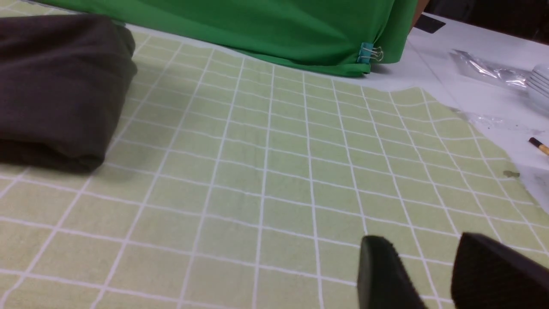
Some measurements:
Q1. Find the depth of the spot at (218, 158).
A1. It's about 388 mm away.

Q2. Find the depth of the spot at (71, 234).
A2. It's about 277 mm away.

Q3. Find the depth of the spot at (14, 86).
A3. It's about 320 mm away.

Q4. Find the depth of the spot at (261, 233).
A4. It's about 322 mm away.

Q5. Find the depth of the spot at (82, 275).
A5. It's about 254 mm away.

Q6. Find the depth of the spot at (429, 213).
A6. It's about 397 mm away.

